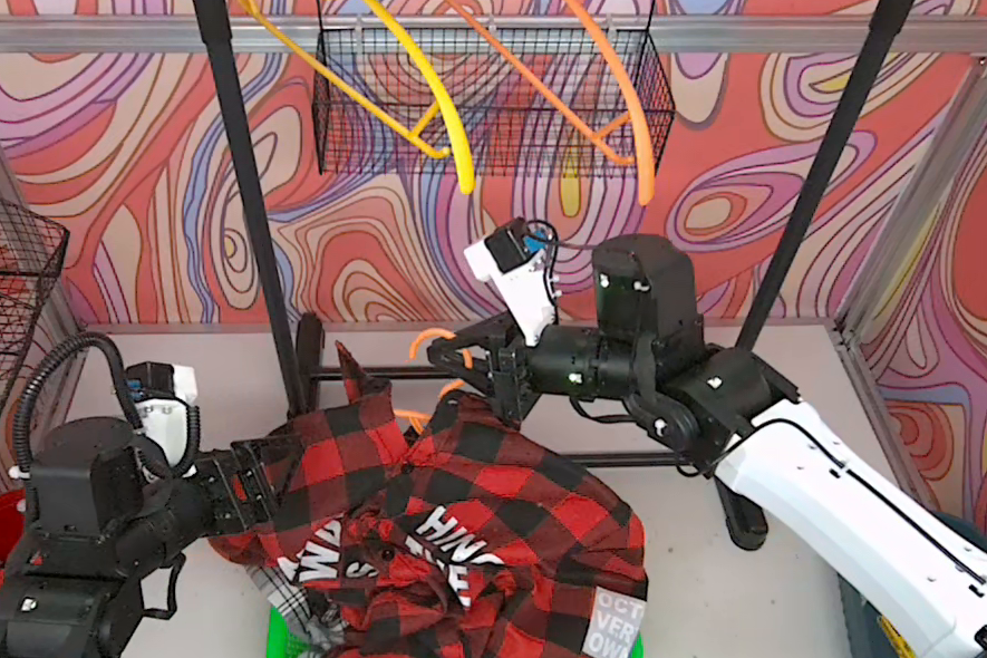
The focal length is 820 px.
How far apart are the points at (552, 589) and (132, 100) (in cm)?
75.1
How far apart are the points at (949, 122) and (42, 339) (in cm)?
124.9
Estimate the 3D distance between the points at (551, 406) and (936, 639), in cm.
30.6
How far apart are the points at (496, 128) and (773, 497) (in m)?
0.66
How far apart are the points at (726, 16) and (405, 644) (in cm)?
77.1
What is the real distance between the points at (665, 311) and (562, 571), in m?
0.34
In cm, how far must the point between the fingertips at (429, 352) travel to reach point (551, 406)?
11.8
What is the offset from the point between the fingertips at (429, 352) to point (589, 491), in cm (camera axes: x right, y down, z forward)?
14.0, 12.1, 0.7
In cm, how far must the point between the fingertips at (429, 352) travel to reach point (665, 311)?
22.2
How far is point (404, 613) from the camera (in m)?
0.74
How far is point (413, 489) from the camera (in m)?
0.76
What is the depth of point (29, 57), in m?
0.94
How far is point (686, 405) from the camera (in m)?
0.55
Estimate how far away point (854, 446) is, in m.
1.10
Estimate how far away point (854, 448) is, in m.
1.10
